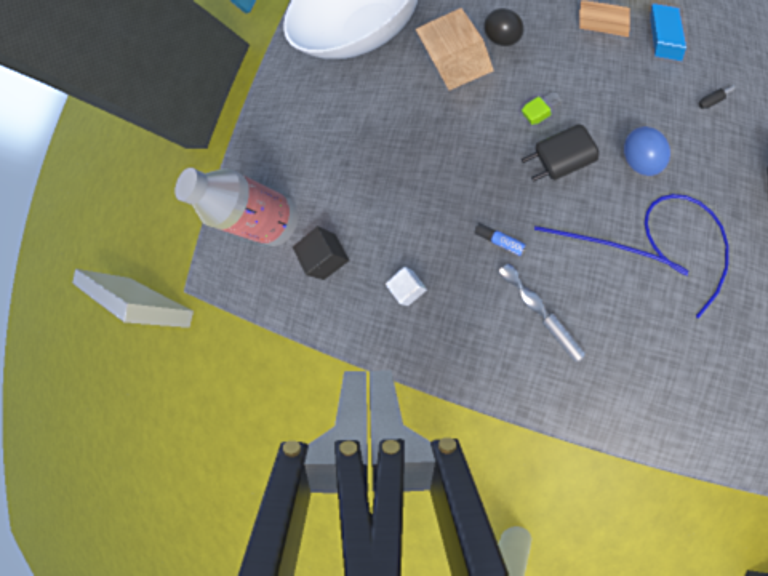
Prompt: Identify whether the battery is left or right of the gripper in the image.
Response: The side of the gripper that the battery is on is the right.

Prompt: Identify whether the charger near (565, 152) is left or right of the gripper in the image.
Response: The side of the gripper that the charger near (565, 152) is on is the right.

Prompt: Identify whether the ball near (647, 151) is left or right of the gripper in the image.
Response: The side of the gripper that the ball near (647, 151) is on is the right.

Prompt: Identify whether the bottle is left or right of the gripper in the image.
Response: The side of the gripper that the bottle is on is the left.

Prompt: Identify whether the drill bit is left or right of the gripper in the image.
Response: The side of the gripper that the drill bit is on is the right.

